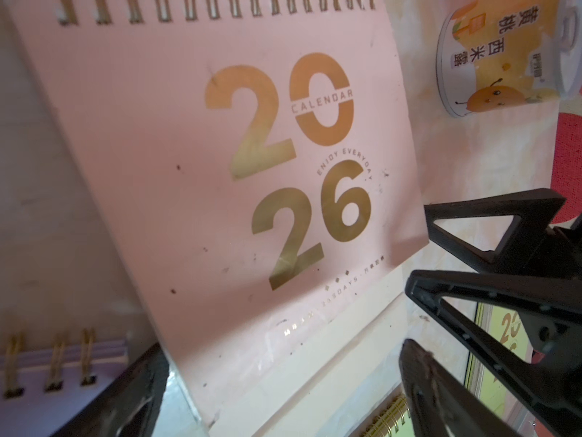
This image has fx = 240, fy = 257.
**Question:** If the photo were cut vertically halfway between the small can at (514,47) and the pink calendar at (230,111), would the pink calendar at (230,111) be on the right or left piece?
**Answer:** left

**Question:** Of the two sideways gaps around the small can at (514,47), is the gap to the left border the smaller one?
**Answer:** no

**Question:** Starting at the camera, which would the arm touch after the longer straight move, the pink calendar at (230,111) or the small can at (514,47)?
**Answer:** the small can

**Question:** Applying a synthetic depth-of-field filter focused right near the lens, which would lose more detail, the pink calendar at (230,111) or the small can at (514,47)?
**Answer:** the small can

